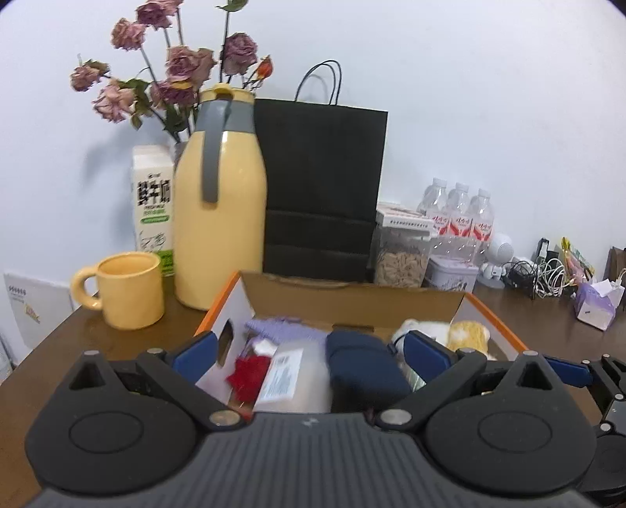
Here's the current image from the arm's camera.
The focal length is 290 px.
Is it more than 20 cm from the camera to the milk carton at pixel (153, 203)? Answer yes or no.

yes

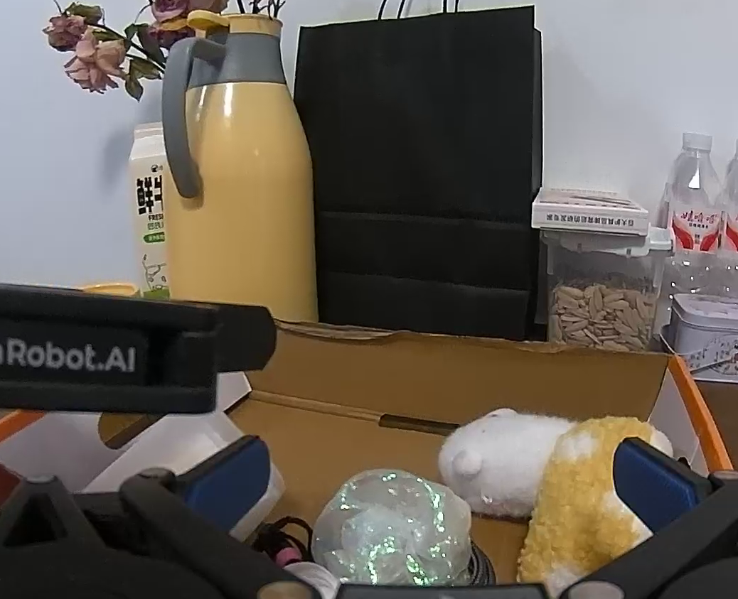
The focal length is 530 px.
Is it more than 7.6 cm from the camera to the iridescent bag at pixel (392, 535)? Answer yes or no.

yes

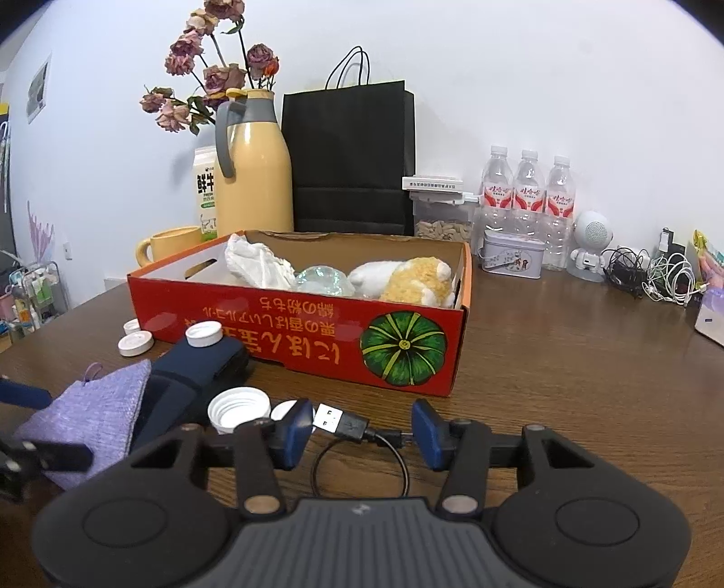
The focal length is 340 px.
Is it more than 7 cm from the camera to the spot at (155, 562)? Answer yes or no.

no

